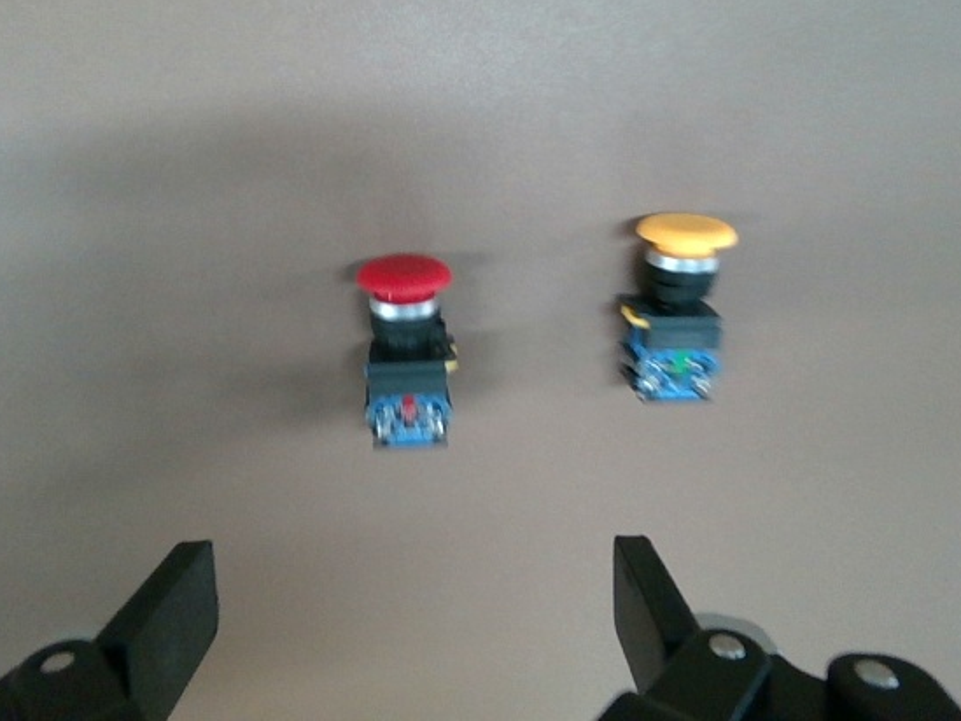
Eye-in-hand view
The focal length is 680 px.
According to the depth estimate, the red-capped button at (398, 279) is 27.0 cm from the camera.
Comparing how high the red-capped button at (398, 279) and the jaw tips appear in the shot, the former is higher.
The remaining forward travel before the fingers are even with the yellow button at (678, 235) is 11.5 cm.
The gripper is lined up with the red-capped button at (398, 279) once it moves 1.2 cm to the left and 5.7 cm up.
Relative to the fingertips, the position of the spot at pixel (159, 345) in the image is higher.
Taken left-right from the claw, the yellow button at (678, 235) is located 9.9 cm to the right.
